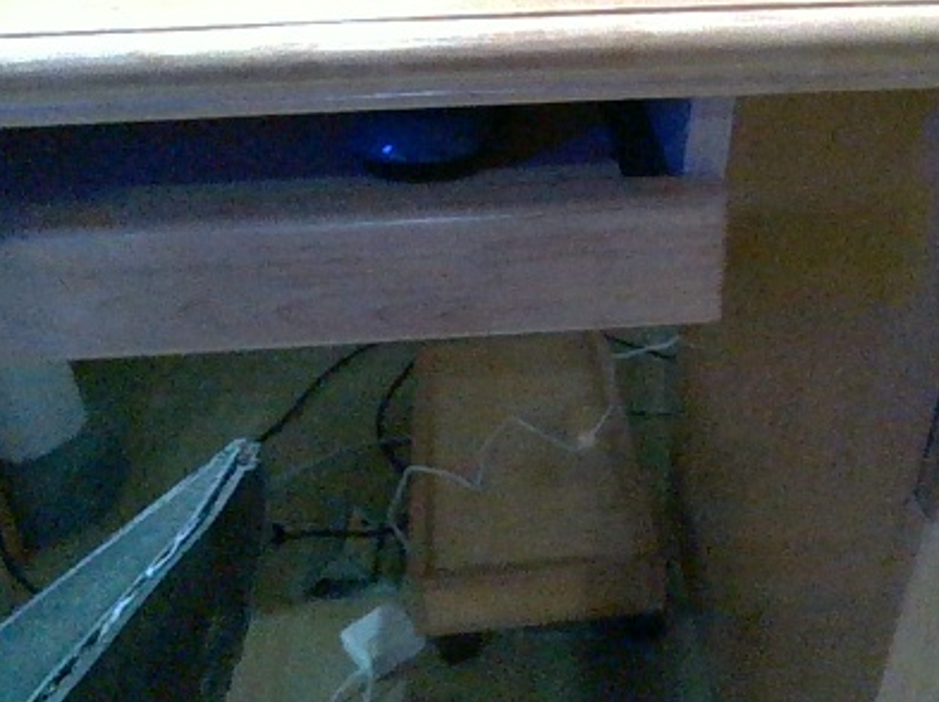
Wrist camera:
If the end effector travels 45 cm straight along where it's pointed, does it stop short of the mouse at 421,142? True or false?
False
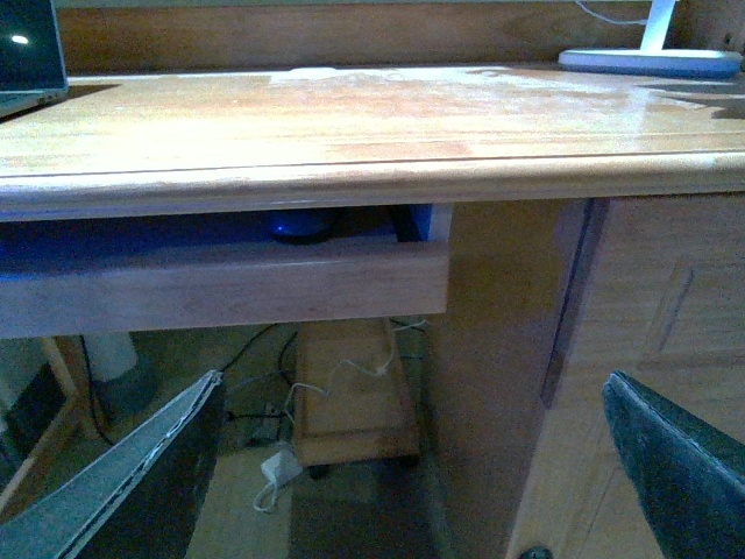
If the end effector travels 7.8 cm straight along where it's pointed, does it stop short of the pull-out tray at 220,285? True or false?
True
